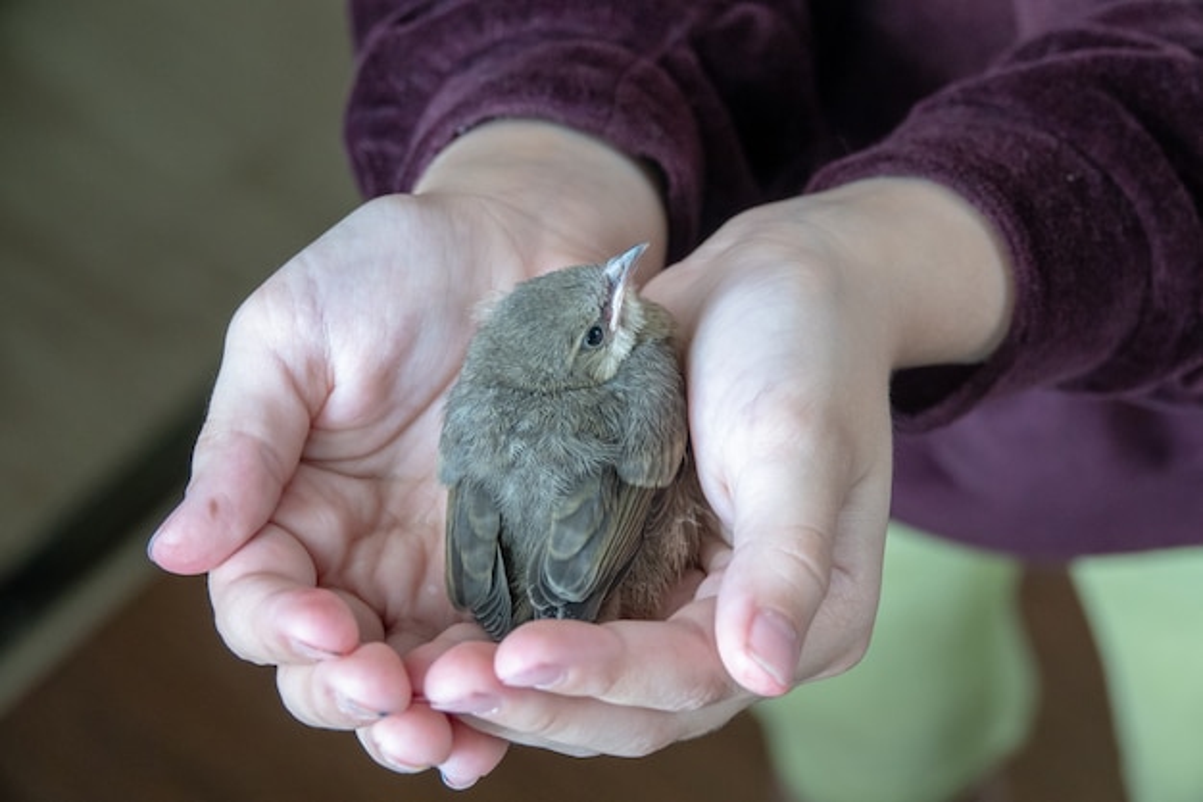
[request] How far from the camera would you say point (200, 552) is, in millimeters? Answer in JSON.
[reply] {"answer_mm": 451}
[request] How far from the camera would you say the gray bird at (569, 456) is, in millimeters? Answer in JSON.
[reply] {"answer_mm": 494}
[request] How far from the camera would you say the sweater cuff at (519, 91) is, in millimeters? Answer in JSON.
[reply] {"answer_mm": 546}
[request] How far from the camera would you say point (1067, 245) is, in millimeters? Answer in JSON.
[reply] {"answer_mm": 504}
